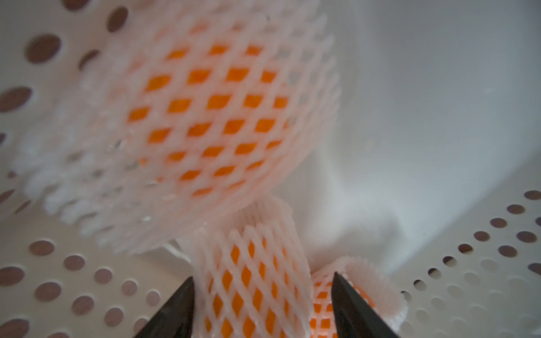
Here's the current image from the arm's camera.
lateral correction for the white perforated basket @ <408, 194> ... right
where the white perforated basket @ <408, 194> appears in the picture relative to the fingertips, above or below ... above
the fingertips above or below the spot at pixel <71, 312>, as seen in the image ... above
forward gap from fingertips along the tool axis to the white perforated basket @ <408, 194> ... 0.060 m
